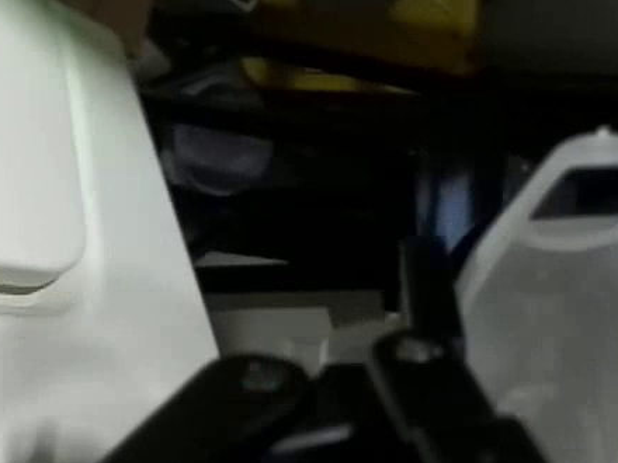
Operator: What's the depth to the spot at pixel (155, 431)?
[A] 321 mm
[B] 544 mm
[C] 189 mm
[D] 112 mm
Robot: [D]
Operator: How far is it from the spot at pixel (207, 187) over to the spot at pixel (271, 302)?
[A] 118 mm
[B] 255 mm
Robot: [B]
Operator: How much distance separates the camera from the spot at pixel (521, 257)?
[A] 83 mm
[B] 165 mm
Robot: [B]
